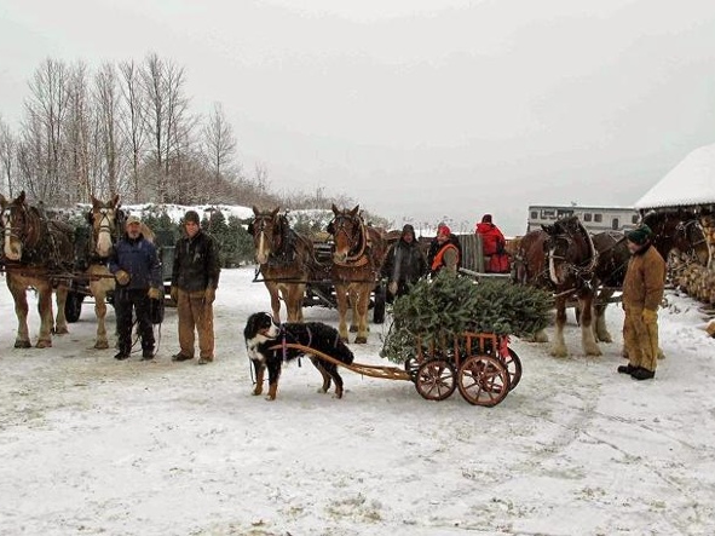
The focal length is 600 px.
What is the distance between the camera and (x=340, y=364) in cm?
624

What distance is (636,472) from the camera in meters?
4.53

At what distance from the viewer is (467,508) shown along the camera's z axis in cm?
388

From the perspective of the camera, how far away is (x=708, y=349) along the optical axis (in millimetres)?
9107

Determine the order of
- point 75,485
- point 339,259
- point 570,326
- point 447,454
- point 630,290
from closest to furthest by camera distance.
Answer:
point 75,485 < point 447,454 < point 630,290 < point 339,259 < point 570,326

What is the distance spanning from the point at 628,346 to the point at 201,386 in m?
5.35

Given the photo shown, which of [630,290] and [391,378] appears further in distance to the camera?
[630,290]

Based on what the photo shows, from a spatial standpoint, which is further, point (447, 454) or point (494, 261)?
point (494, 261)

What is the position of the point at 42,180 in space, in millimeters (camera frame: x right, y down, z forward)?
(-18048, -4997, 34481)

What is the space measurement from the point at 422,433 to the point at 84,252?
7129 mm

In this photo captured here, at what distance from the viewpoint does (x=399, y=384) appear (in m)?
7.09

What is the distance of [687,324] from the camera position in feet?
35.8

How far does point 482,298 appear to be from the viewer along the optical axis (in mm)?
6169

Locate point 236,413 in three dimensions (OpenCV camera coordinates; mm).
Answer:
(-1169, 1403, 5807)

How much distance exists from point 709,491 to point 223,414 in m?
4.05

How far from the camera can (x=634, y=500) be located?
4.03m

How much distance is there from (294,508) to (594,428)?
3.15 meters

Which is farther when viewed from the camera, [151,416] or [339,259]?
[339,259]

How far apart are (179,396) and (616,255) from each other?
22.1 ft

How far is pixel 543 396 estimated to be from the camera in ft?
22.1

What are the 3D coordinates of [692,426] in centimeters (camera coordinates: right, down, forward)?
(316, 150, 568)

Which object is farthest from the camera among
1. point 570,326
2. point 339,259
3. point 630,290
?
point 570,326

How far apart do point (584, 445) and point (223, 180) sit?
4059 cm
